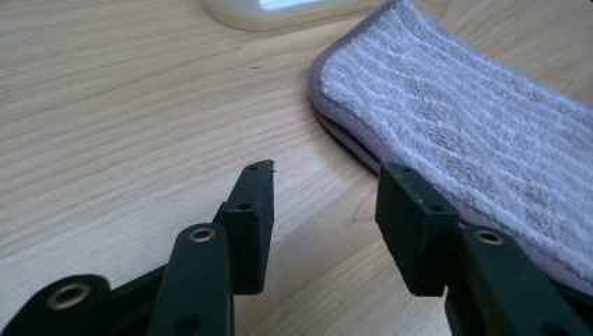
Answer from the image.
Estimate depth: pixel <150, 263>. (Unit: m) A rough figure will do.
Roughly 0.11 m
If you stretched a string from pixel <355, 252> straight to pixel <463, 149>, how long would it be? (Unit: m) A rough figure will do.
Roughly 0.09 m
Distance, pixel <150, 263> to pixel <536, 168>? (Unit: m) A rough figure will do.
Roughly 0.20 m
In the actual world, pixel <25, 151> is how far from pixel <169, 91>? (Unit: m) A rough figure will do.
Roughly 0.07 m
Compute the depth of pixel <25, 151> in camera coordinates. (Unit: m) A rough figure will do.
Roughly 0.13 m
How far from the camera would you say pixel <463, 149> is? (Unit: m) A rough figure will do.
Roughly 0.17 m
What depth would a depth sensor at the camera report for pixel <355, 252>? (Unit: m) A rough figure will do.
Roughly 0.13 m
